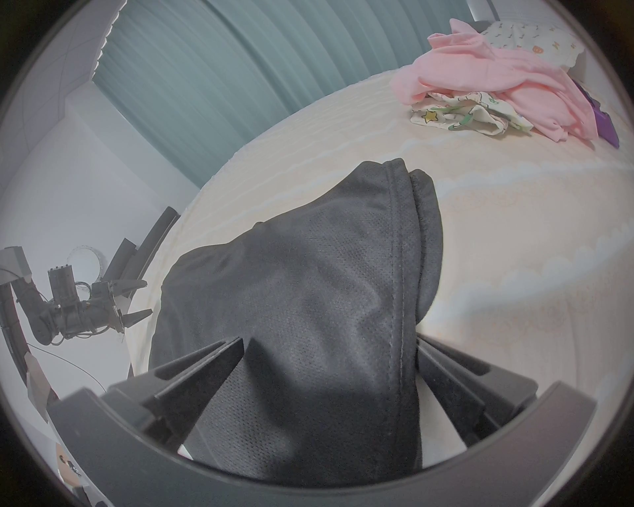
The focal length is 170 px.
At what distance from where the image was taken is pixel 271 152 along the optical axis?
42.8 centimetres

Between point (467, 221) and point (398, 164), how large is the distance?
63 mm

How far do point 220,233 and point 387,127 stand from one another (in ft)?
1.019

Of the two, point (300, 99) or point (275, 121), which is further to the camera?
point (275, 121)

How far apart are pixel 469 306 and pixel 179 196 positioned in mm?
2670

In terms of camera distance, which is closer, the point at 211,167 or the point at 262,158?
the point at 262,158

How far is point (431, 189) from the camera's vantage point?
102 millimetres

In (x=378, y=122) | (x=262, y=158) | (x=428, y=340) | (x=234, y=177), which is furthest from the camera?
(x=234, y=177)

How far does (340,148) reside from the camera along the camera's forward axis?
220 millimetres

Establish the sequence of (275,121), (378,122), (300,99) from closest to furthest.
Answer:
(378,122) → (300,99) → (275,121)

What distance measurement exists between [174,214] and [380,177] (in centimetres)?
251.8

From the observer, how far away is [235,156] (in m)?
0.965

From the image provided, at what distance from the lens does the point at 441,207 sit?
0.096 m

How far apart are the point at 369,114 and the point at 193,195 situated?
252.4 centimetres

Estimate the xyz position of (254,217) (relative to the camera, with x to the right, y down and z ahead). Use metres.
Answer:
(-0.088, -0.052, 0.232)

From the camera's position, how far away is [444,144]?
0.403ft

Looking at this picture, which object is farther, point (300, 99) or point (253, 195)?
point (300, 99)

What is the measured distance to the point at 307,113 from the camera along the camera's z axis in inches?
24.28

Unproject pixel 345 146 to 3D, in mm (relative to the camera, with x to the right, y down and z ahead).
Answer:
(41, -151, 216)

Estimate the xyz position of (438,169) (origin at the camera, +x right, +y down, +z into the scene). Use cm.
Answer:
(9.9, -6.9, 11.2)

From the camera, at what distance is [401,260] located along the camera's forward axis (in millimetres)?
85

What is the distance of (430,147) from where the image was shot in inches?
5.10

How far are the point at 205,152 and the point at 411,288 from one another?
90.63 inches
